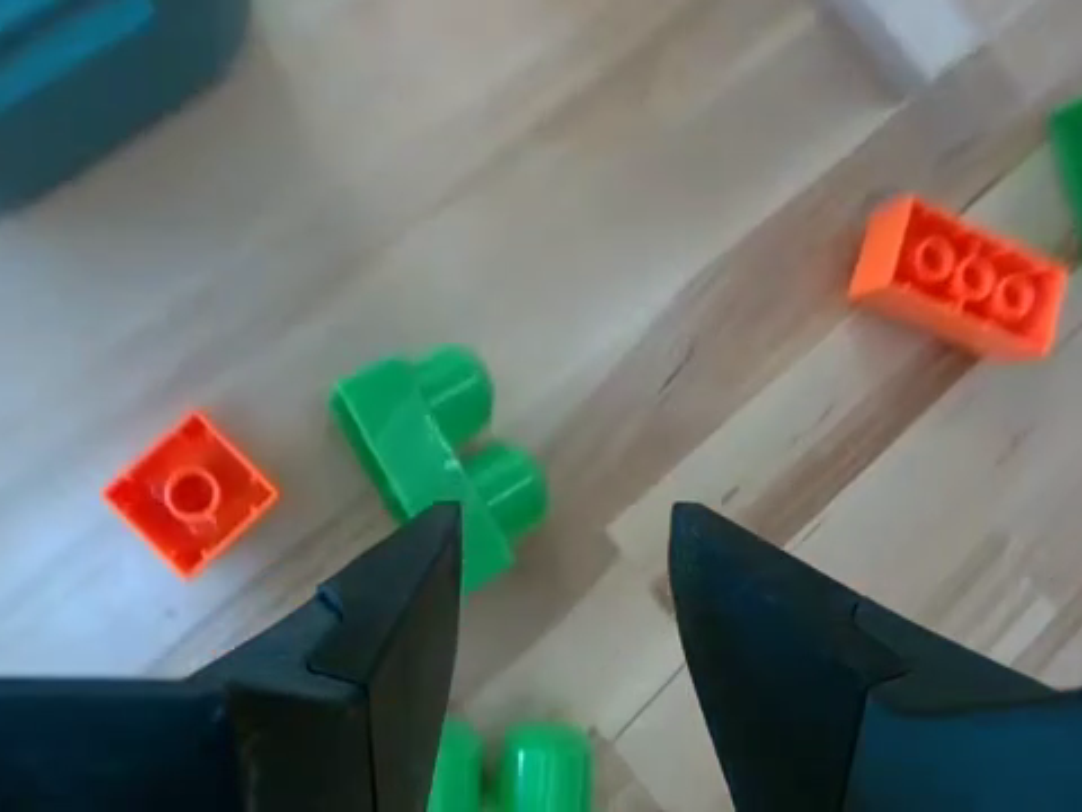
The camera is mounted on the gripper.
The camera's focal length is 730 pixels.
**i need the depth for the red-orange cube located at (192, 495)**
about 18.8 centimeters

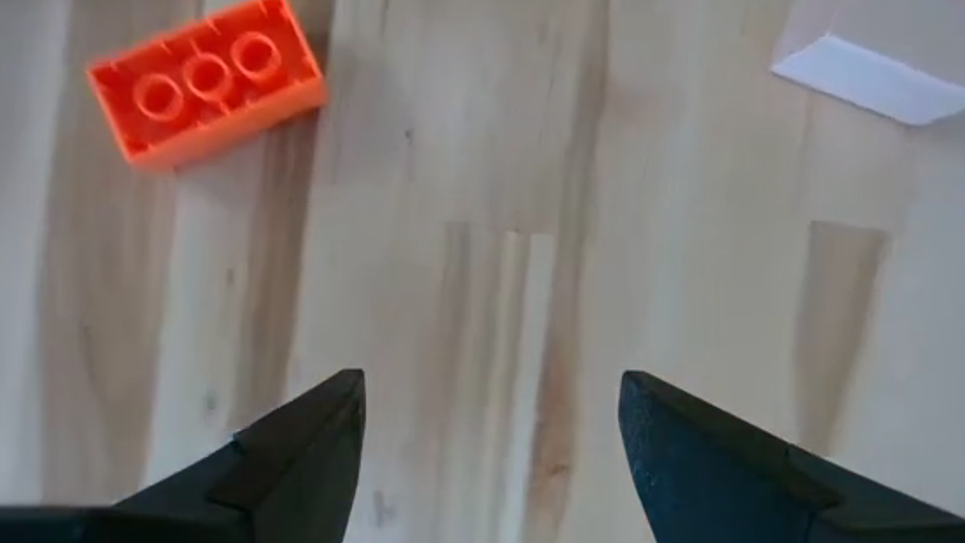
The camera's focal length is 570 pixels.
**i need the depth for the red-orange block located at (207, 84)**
about 17.5 centimeters

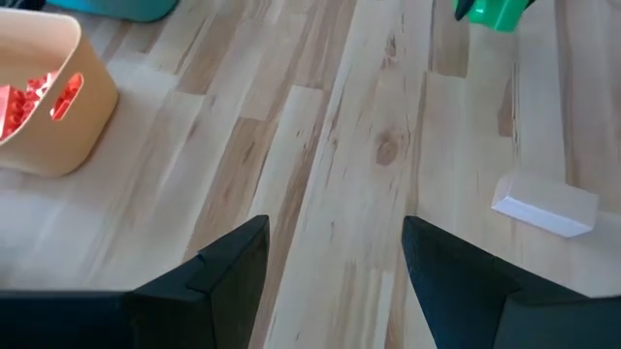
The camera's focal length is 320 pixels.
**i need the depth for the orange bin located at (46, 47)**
about 32.3 centimeters

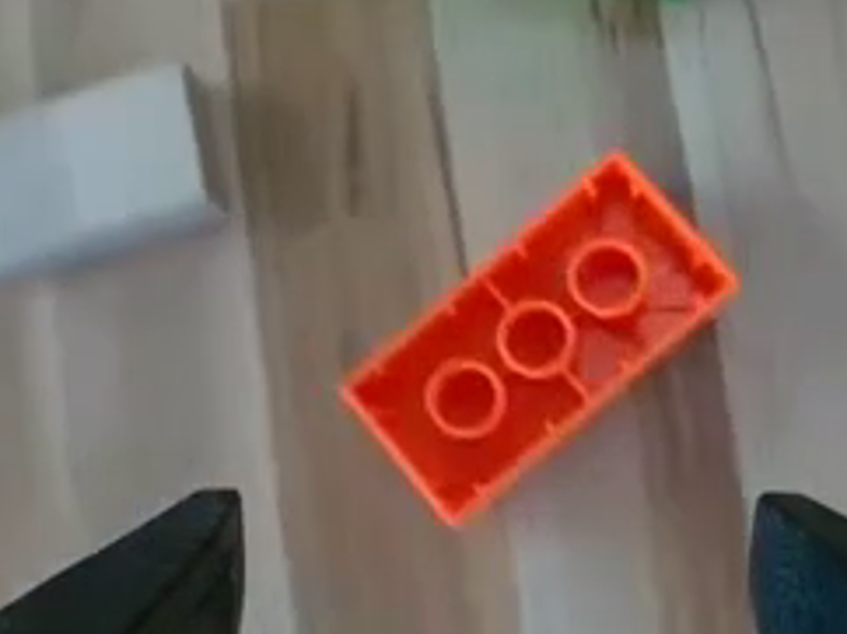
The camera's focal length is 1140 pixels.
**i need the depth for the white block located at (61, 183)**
about 22.5 centimeters

